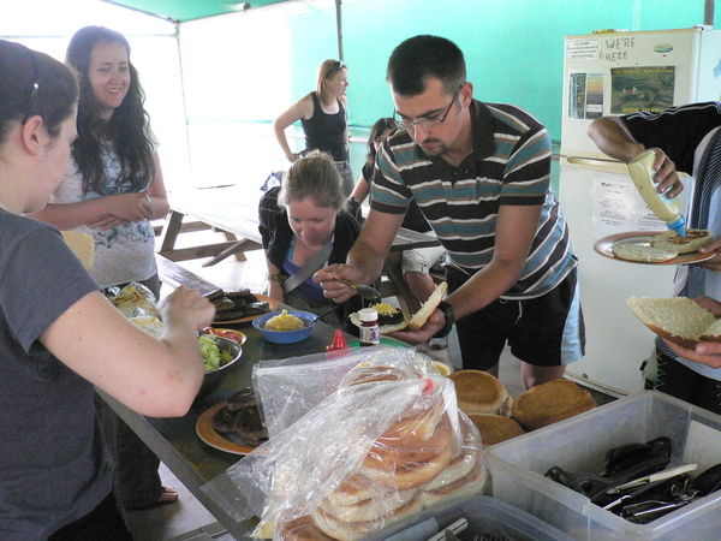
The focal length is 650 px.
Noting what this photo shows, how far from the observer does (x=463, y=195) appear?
2227 millimetres

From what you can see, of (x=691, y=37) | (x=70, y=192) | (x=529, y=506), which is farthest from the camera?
(x=691, y=37)

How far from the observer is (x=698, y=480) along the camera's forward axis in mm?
1056

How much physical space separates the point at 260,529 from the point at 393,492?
9.7 inches

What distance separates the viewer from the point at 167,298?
1358 millimetres

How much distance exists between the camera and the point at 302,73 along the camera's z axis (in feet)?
25.9

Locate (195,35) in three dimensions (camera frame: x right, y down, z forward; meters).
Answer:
(-2.61, -3.71, 10.31)

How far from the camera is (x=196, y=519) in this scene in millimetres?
2906

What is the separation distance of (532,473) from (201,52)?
1038cm

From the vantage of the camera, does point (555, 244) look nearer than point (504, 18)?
Yes

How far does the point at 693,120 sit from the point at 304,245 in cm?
164

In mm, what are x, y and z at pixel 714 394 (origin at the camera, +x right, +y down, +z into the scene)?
(990, 348, 1826)

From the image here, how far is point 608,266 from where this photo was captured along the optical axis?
3684 millimetres

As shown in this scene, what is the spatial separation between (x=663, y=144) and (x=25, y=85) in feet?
5.98

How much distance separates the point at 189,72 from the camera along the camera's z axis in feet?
35.5

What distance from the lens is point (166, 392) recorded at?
1068 millimetres

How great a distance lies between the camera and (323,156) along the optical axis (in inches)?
118

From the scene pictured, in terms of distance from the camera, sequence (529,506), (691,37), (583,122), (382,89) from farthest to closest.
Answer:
1. (382,89)
2. (583,122)
3. (691,37)
4. (529,506)

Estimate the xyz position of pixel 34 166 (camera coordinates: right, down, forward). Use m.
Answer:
(-0.57, -0.18, 1.15)

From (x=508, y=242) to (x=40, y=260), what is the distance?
143 cm

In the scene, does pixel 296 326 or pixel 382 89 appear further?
pixel 382 89

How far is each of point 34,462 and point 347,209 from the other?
6.61 feet

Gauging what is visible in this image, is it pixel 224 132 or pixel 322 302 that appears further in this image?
pixel 224 132
